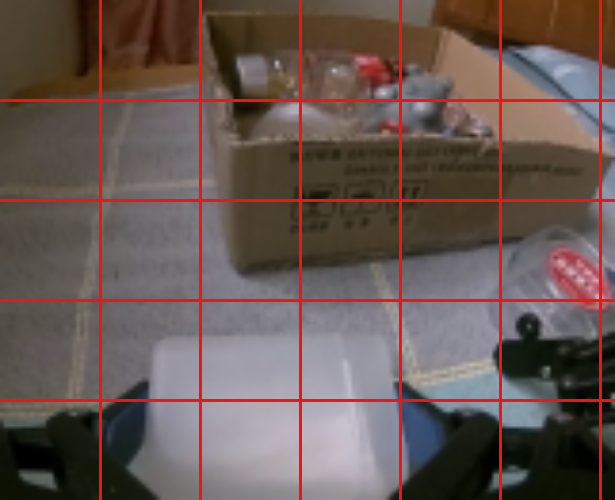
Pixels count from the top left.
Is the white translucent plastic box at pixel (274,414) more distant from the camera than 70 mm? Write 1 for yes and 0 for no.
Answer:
1
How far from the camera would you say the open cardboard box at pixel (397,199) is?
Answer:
207 mm.
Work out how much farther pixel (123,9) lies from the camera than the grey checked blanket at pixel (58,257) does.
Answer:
510 mm.
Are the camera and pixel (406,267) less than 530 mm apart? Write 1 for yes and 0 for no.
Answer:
1
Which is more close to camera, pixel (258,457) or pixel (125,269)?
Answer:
Pixel (258,457).
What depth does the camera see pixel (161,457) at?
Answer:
108 mm.
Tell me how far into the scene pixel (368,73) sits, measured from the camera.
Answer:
344 mm.
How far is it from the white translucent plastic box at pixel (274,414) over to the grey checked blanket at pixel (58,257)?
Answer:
159 mm.
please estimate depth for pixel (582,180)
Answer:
234 mm.
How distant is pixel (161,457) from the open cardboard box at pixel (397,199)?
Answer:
155 mm.
